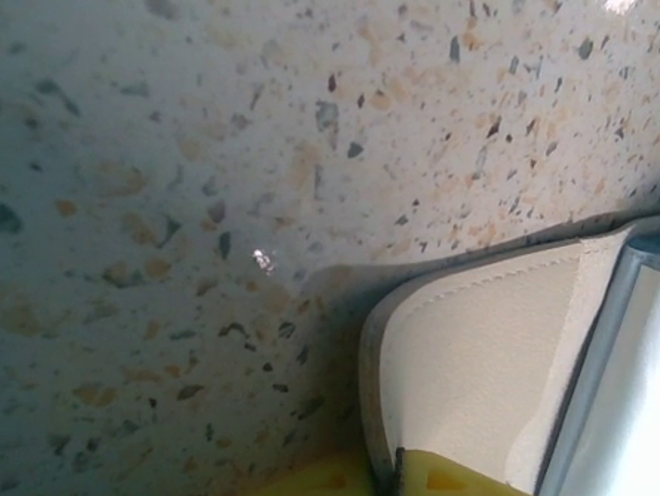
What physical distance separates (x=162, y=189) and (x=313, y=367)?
3.5 cm

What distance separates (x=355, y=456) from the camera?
0.276 feet

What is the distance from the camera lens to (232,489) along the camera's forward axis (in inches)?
3.15

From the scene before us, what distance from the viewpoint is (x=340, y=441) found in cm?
9.1

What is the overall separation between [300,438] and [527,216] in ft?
0.17

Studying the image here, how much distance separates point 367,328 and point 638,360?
0.264 ft

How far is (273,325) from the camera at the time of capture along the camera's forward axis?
2.88 inches

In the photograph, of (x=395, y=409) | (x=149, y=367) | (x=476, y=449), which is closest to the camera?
(x=149, y=367)

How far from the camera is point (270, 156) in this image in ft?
0.21

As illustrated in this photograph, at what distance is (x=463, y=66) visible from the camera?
76 mm

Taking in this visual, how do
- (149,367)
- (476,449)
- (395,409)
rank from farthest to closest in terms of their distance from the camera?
(476,449) > (395,409) > (149,367)

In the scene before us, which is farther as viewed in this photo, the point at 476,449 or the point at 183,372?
the point at 476,449

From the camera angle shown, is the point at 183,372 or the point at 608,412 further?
the point at 608,412

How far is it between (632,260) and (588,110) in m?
0.04

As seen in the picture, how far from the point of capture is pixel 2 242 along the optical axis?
0.05 meters

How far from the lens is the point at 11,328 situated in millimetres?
54

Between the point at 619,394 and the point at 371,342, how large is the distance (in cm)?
8.4

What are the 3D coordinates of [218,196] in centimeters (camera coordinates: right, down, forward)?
(-1.1, -0.5, 6.2)

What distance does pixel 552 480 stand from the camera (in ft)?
0.49

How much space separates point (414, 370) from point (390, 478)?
0.058 ft

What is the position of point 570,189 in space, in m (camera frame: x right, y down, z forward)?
(0.045, -0.011, 0.104)

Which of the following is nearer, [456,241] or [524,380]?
[456,241]

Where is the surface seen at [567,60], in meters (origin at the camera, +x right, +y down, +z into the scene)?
(0.037, -0.029, 0.089)
